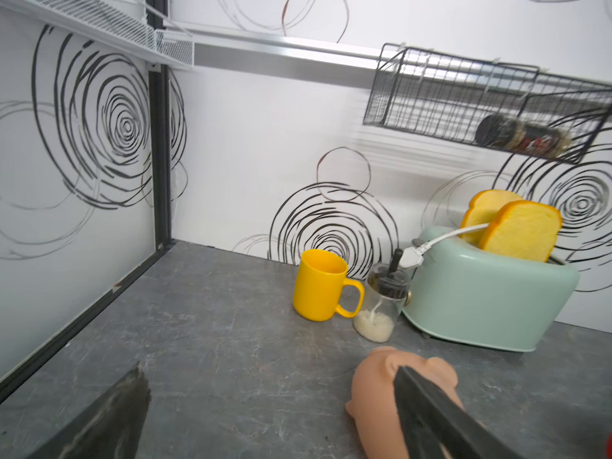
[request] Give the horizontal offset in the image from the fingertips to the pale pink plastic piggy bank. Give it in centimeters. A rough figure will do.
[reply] Right 10cm
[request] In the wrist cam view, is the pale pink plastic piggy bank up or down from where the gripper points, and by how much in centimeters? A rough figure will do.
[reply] Down 16cm
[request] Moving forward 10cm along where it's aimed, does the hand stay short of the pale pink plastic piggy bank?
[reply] Nope
